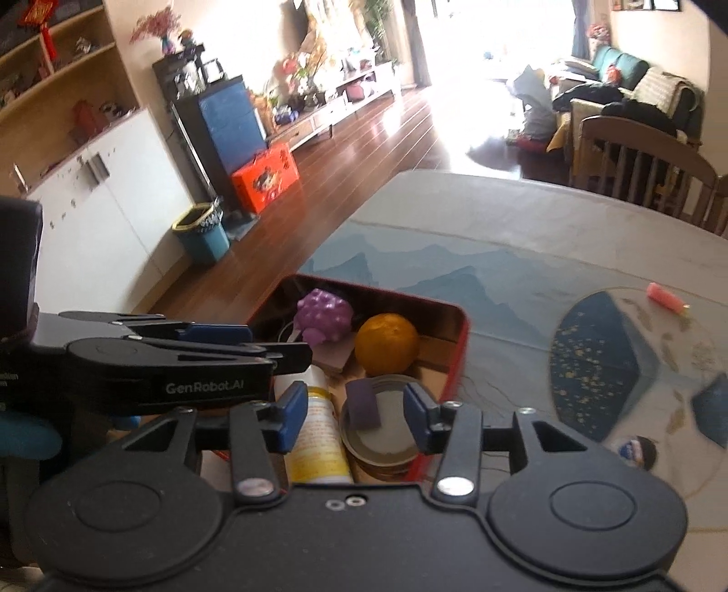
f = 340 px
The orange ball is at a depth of 0.255 meters.
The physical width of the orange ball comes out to 0.051 meters.
